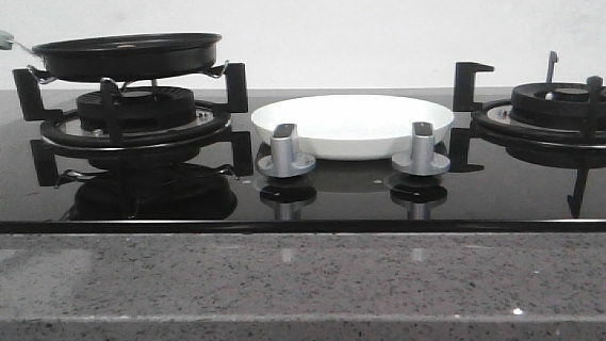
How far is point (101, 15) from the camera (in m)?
0.758
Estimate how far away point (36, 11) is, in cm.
76.2
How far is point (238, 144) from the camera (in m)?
0.552
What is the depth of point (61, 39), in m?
0.769
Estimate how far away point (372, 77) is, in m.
0.779
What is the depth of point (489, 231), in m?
0.311
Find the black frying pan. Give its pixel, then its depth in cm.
(184, 55), 46.1 cm
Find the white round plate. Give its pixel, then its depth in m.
(350, 127), 0.271 m
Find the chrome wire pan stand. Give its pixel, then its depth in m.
(42, 75), 0.503 m
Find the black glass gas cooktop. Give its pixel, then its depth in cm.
(415, 189), 35.6 cm
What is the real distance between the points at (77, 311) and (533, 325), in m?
0.205
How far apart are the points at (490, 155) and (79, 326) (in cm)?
69.7
